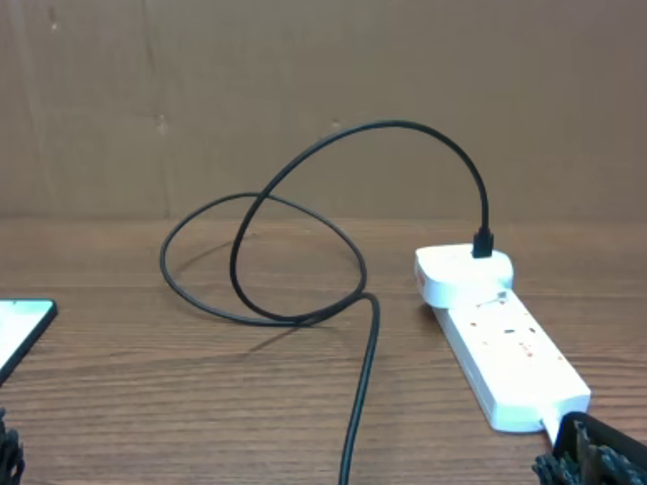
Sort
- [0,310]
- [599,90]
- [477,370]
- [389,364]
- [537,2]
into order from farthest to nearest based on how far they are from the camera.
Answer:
1. [599,90]
2. [537,2]
3. [0,310]
4. [389,364]
5. [477,370]

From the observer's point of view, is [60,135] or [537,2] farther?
[60,135]

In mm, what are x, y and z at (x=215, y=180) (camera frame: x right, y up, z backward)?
(-124, 71, -616)

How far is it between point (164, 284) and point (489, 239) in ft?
0.948

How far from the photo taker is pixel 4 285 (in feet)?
1.626

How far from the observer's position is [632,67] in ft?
1.834

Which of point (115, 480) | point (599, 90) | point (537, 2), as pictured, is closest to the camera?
point (115, 480)

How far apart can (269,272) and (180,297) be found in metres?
0.088

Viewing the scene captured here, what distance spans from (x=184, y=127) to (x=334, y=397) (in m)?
0.359

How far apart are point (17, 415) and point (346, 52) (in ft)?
1.430

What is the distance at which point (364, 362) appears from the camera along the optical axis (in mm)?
384

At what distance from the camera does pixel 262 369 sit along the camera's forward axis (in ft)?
1.280

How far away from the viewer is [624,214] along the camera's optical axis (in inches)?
24.87

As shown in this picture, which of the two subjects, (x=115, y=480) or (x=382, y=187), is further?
(x=382, y=187)

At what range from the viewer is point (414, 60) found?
55.7 cm

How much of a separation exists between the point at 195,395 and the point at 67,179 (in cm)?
37.5

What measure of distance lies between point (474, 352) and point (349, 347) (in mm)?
93

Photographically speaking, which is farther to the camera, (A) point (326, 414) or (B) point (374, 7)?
(B) point (374, 7)

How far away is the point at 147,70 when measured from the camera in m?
0.561

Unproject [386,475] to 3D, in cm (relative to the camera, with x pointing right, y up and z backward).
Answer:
(3.5, -13.2, -30.9)

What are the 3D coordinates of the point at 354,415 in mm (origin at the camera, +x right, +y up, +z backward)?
(19, -109, -344)

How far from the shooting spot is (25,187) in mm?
621

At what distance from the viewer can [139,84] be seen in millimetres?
568
